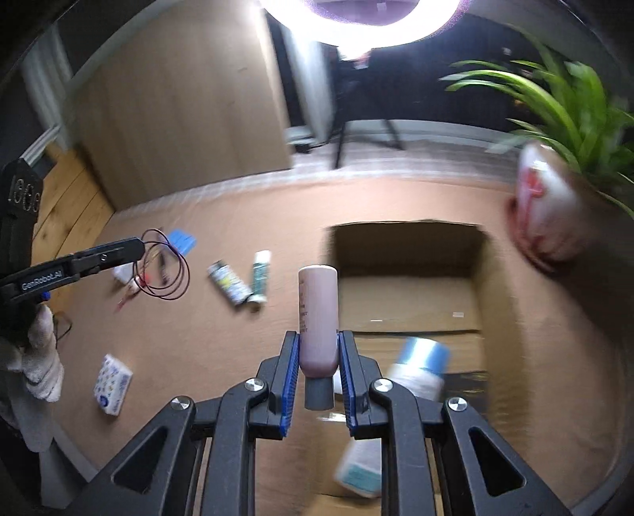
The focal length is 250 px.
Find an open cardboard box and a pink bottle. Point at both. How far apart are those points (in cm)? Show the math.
Open cardboard box: pixel (416, 301), depth ≈ 24.1 cm
Pink bottle: pixel (317, 305), depth ≈ 11.3 cm
Offset across the image ≈ 10.4 cm
Depth offset = 24.1 − 11.3 = 12.8 cm
Straight-line distance = √(offset across the image² + depth offset²) = √(10.4² + 12.8²) = 16.5 cm
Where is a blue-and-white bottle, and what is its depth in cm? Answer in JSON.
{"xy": [419, 364], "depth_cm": 18.3}
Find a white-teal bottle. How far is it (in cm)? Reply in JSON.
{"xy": [360, 472], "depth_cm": 14.0}
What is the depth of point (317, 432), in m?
0.194
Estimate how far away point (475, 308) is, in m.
0.222
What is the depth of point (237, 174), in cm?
44.3
